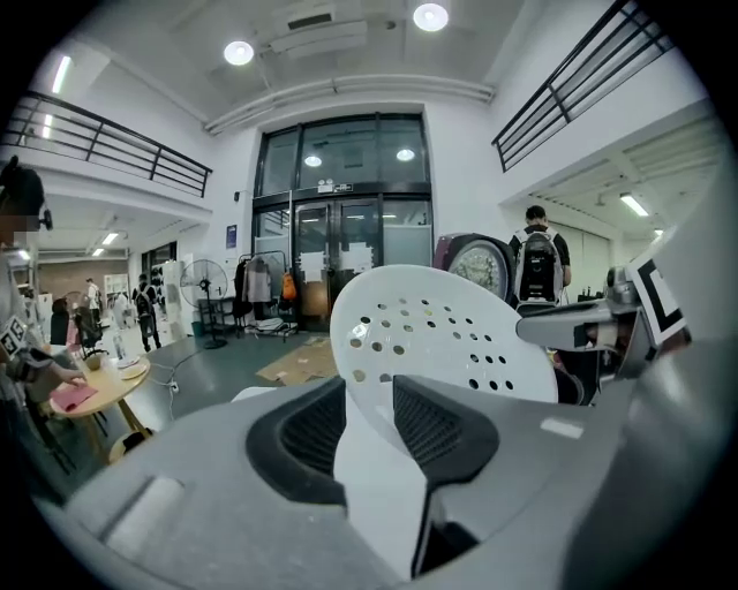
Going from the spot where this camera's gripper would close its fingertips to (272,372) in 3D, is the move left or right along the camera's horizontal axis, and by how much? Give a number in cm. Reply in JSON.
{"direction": "left", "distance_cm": 110.4}

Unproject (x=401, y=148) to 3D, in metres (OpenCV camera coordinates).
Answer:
(0.664, -2.792, 2.749)

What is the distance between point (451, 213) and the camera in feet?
8.375

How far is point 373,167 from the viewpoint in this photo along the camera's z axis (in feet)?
9.284

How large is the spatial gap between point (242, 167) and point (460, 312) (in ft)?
14.552

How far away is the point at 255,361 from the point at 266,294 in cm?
133.4

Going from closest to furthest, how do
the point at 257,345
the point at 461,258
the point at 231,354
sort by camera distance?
the point at 461,258, the point at 231,354, the point at 257,345

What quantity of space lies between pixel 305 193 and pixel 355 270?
5.700ft

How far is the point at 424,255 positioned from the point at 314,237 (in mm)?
2015

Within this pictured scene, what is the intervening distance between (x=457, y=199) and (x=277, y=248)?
3365 millimetres

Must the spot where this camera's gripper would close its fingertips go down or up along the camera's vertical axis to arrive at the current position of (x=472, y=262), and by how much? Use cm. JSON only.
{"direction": "up", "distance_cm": 11.9}

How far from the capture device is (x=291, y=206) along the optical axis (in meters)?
2.903

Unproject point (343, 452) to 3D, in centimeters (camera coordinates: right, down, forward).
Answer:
(-5.4, 35.3, 30.2)

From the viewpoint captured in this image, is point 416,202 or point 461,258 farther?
point 416,202

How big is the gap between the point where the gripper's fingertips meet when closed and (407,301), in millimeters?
105

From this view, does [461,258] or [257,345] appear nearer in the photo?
[461,258]

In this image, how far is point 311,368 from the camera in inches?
75.68

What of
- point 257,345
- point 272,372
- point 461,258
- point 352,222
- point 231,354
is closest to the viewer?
point 461,258

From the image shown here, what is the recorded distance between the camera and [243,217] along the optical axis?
2784mm

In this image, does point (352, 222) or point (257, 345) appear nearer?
point (257, 345)

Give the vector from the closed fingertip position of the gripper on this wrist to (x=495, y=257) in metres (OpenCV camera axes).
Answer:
(0.297, -0.137, 0.246)

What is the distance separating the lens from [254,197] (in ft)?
9.719

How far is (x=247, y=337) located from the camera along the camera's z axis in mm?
2779

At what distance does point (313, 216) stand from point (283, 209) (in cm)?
68.4

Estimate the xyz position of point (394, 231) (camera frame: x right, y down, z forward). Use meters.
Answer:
(0.484, -1.087, 2.942)

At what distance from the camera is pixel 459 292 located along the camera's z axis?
7.89 inches

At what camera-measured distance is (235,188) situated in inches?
106.08
